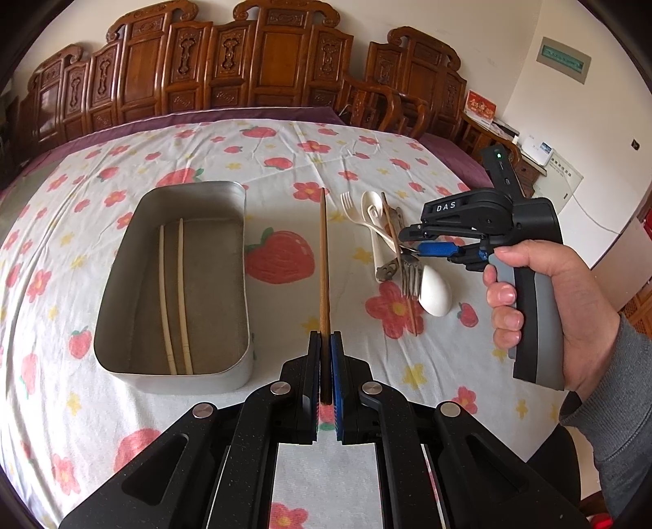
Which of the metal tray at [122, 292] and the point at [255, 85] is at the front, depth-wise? The metal tray at [122, 292].
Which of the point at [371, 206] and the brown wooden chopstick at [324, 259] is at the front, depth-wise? The brown wooden chopstick at [324, 259].
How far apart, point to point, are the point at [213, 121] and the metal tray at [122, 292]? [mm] 916 mm.
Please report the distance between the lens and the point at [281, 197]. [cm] 33.5 cm.
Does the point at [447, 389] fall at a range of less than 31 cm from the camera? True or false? True.
